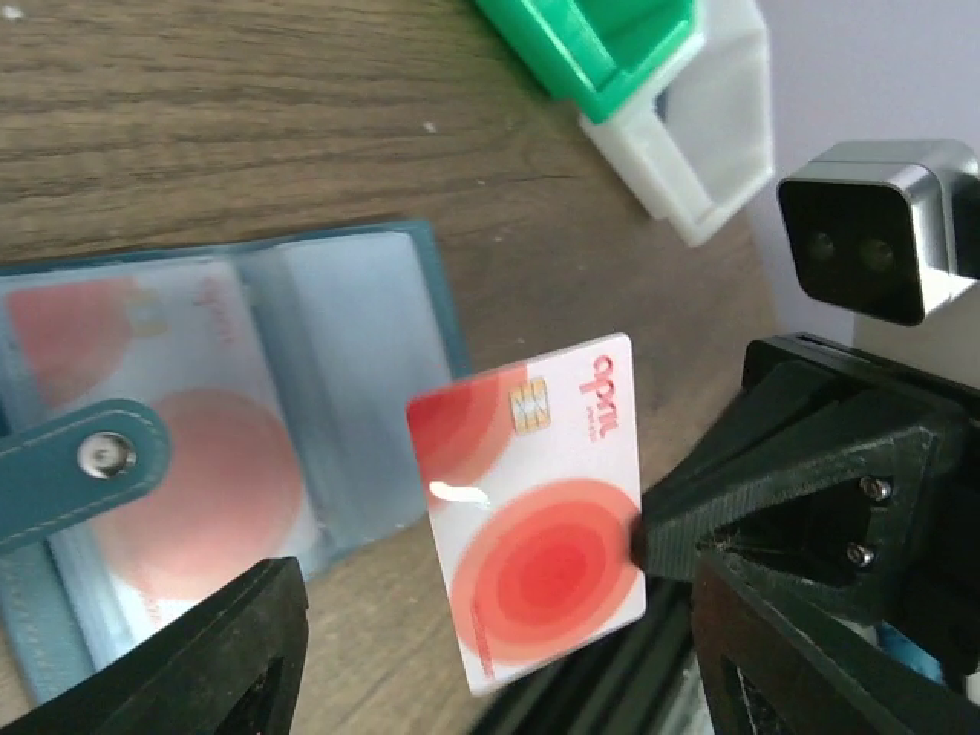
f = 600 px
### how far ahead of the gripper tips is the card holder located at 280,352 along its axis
3.6 inches

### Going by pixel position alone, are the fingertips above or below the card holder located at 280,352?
below

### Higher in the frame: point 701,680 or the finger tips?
the finger tips

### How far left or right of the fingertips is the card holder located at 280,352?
left: 2.5 inches

